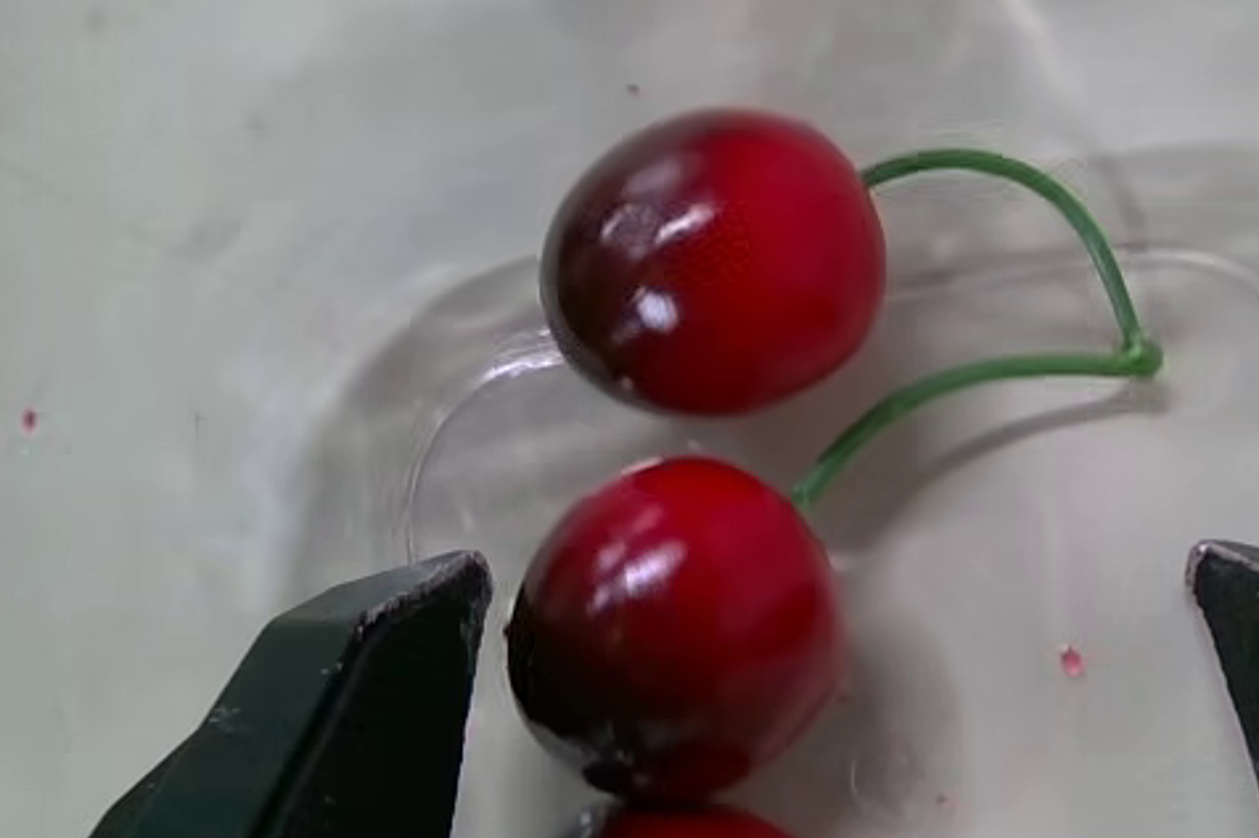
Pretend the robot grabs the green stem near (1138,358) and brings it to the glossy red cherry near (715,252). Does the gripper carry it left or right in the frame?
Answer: left
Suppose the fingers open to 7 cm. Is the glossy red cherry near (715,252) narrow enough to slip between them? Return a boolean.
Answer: True
